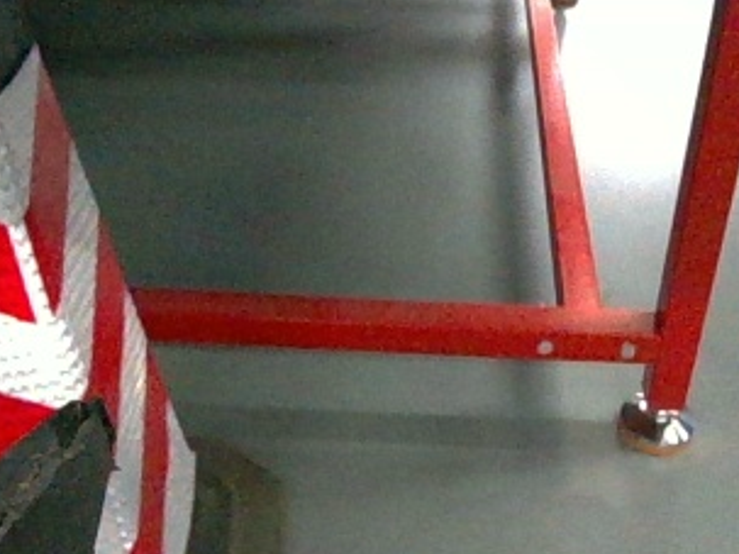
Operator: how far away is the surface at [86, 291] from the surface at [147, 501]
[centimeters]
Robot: approx. 17.8 cm
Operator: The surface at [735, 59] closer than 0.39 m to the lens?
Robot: no
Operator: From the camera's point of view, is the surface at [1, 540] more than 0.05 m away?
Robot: yes
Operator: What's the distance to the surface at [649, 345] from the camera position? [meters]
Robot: approx. 0.940 m
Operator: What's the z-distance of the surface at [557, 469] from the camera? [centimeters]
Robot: approx. 99.0 cm
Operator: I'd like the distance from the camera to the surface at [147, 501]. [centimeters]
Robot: approx. 74.5 cm
